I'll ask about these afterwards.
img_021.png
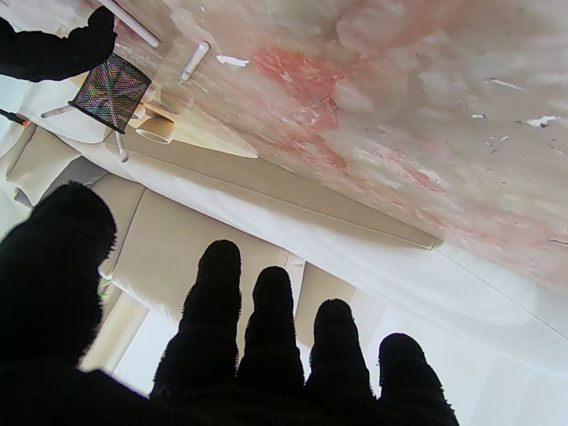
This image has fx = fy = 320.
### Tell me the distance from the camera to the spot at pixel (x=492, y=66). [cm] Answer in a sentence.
From where the picture was taken, the spot at pixel (x=492, y=66) is about 14.0 cm away.

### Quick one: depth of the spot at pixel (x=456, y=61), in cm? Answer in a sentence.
Relative to the camera, the spot at pixel (x=456, y=61) sits at a depth of 14.7 cm.

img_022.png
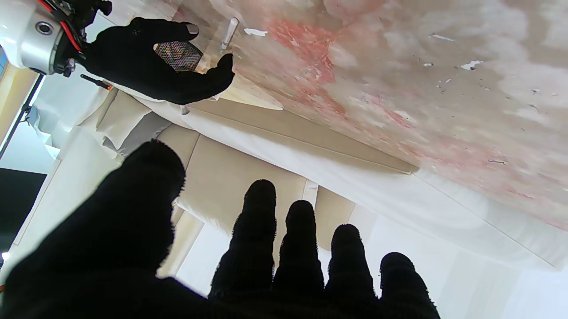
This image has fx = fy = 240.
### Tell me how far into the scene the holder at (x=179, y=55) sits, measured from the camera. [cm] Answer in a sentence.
The holder at (x=179, y=55) sits 50.2 cm from the camera.

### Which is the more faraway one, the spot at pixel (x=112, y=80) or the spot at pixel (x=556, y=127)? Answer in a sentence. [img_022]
From the camera's viewpoint, the farther of the spot at pixel (x=112, y=80) and the spot at pixel (x=556, y=127) is the spot at pixel (x=112, y=80).

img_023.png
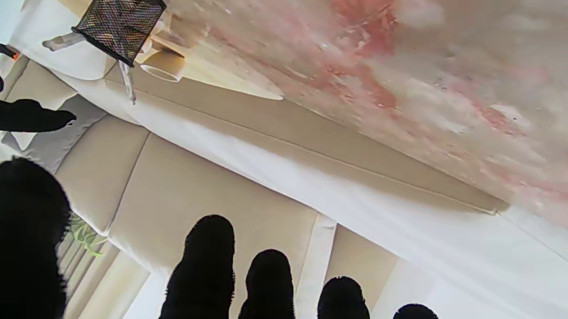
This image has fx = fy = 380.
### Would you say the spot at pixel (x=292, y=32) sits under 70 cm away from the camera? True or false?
True.

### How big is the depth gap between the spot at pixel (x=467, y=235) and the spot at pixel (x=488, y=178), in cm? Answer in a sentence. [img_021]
Seen from the camera, the spot at pixel (x=467, y=235) lies further off than the spot at pixel (x=488, y=178) by about 17.4 cm.

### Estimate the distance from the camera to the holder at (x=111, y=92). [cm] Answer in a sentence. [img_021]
The scene depth at the holder at (x=111, y=92) is 47.8 cm.

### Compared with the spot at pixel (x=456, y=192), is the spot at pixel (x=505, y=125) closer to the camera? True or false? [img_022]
True.

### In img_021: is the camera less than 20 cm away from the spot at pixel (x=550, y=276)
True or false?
False.

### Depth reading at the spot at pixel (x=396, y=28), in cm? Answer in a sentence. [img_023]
The distance from the camera to the spot at pixel (x=396, y=28) is 25.4 cm.

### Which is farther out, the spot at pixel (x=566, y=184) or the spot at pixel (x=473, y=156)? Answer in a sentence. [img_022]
Of the spot at pixel (x=566, y=184) and the spot at pixel (x=473, y=156), the one farther from the camera is the spot at pixel (x=473, y=156).

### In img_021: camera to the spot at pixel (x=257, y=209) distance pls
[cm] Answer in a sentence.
The distance between the lens and the spot at pixel (x=257, y=209) is 60.6 cm.

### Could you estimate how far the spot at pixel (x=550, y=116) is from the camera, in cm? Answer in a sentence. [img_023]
The spot at pixel (x=550, y=116) sits 25.5 cm from the camera.

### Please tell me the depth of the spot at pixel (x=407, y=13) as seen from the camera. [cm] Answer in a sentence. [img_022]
In camera coordinates, the spot at pixel (x=407, y=13) has a depth of 13.7 cm.

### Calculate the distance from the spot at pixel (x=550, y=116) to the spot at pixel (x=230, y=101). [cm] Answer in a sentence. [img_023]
The segment joining the spot at pixel (x=550, y=116) and the spot at pixel (x=230, y=101) has a length of 50.6 cm.

